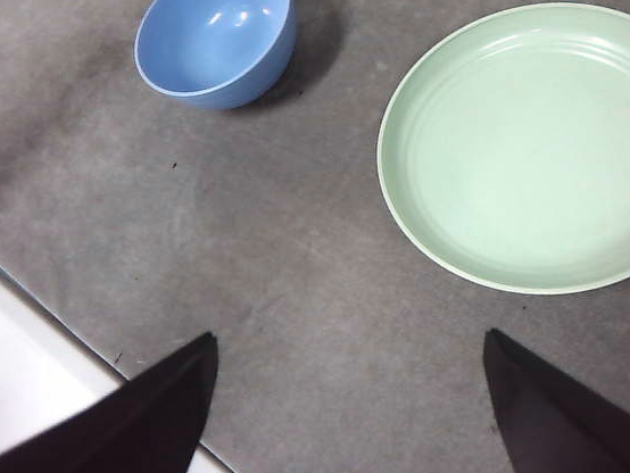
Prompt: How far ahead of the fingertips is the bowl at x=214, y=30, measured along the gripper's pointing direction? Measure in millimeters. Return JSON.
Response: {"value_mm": 377}

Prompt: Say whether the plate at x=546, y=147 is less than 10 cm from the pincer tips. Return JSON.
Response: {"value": false}

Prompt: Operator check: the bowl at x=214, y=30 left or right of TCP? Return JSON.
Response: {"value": "left"}

